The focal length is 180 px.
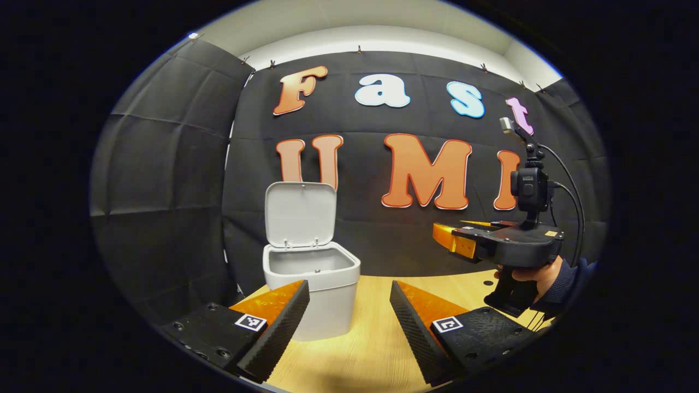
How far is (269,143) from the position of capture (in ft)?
2.511

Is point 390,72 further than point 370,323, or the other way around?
point 390,72

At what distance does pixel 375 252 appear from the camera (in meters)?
0.765

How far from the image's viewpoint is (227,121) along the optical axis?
68.0 centimetres

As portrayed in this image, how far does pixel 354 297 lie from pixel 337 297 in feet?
0.186

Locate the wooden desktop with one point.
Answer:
(377, 332)

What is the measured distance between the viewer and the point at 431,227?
66.4cm

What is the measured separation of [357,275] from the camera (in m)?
0.370

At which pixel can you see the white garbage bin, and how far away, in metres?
(319,284), 0.318 metres

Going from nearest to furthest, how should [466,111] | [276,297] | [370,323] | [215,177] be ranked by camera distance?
[276,297] < [370,323] < [466,111] < [215,177]

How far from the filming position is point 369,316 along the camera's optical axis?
48.0cm

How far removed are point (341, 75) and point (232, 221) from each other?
1011 mm

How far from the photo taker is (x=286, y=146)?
2.396 ft

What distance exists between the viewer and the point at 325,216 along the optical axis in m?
0.525

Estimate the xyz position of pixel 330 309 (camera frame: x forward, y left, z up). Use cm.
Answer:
(34.7, 4.5, -30.3)

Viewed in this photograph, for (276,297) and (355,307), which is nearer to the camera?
(276,297)

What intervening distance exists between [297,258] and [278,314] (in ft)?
1.490

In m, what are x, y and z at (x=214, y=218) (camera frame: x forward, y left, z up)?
(0.672, 0.667, -0.103)

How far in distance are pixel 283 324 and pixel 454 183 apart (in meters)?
0.705
